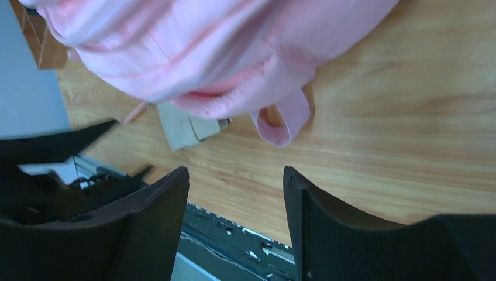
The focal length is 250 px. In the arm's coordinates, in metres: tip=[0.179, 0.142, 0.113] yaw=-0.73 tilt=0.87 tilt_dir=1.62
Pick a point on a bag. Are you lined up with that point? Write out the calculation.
Bag: at (223, 57)
Spot straight below the gripper: (311, 136)
Offset right in the picture ≈ -0.013 m
Offset up in the picture ≈ 0.064 m
Picture right, in the arm's axes = (cos(yaw), sin(yaw)) = (cos(-0.73), sin(-0.73)) = (0.745, -0.667)
Picture up, in the arm's axes = (-sin(yaw), cos(yaw)) = (0.667, 0.745)
Move = offset right * picture right + offset up * picture up = -0.013 * (0.745, -0.667) + 0.064 * (0.667, 0.745) = (0.033, 0.056) m
New position = tip + move = (0.179, 0.142) + (0.033, 0.056) = (0.212, 0.198) m
Distance to move = sqrt(0.033^2 + 0.056^2) = 0.065 m
Lined up (within 0.02 m)? 0.065 >= 0.02, so no
